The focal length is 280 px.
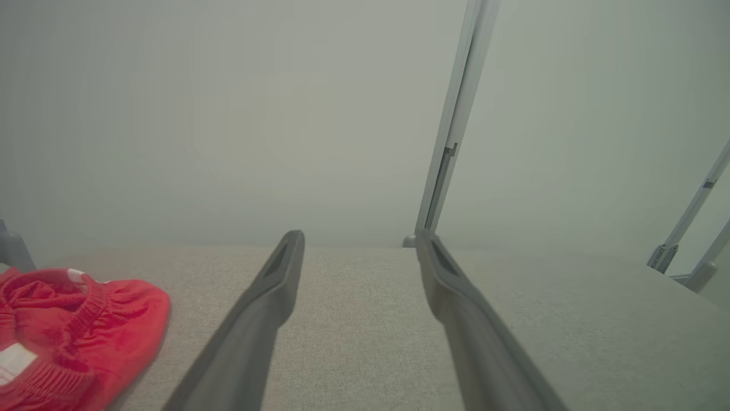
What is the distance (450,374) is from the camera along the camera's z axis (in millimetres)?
256

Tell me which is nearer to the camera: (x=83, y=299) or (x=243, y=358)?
(x=243, y=358)

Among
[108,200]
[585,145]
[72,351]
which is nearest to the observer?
[72,351]

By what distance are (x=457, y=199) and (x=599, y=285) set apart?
39.8 cm

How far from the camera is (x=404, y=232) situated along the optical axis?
2.578ft

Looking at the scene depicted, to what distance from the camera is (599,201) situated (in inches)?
33.71

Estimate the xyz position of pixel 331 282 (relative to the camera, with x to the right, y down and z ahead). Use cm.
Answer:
(-4.3, 8.5, 36.4)

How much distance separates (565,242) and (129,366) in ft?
3.630

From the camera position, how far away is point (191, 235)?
0.665 metres

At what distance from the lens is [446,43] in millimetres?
589

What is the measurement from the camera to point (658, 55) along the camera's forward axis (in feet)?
2.210

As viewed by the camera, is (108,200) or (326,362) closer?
(326,362)

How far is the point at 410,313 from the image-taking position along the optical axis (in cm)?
32.5

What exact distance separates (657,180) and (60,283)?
1.390 metres

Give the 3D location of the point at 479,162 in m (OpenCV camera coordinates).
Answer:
(0.307, -0.147, 0.740)

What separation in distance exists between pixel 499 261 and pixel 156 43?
72.7 cm

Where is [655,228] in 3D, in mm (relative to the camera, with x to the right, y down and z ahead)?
(1040, 37, 950)

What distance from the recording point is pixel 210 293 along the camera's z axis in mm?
320

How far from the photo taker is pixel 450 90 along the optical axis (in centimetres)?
63.7

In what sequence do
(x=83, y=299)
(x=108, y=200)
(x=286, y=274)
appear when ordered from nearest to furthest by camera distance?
1. (x=286, y=274)
2. (x=83, y=299)
3. (x=108, y=200)

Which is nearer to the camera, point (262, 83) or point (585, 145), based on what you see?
point (262, 83)

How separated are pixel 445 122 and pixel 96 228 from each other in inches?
33.30

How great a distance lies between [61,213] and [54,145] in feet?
0.505
